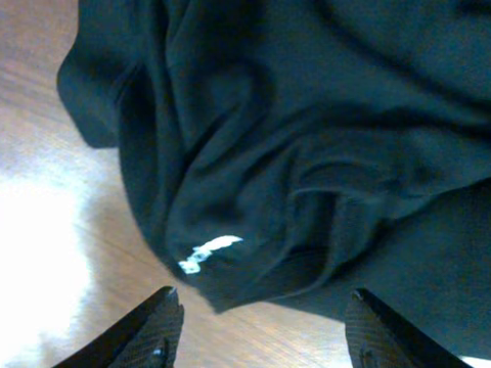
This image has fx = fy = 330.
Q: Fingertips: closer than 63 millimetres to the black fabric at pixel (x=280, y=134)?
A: Nope.
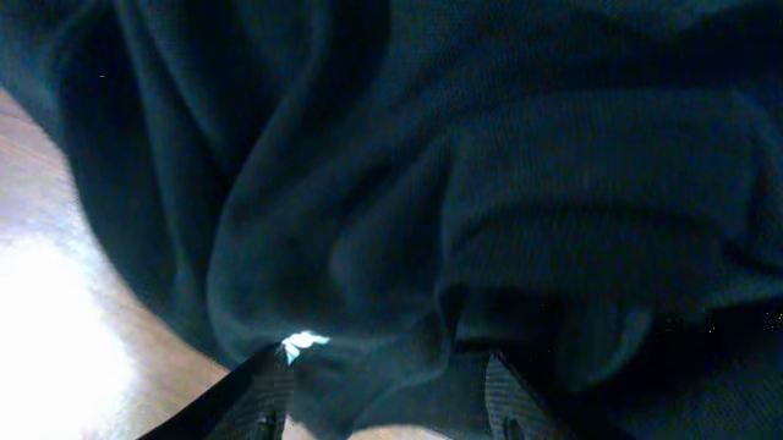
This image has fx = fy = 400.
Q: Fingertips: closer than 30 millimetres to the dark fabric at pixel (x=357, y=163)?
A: Nope.
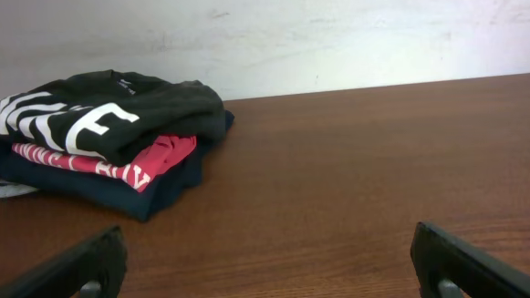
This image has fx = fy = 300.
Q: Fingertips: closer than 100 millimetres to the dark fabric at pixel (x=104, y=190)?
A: Nope.
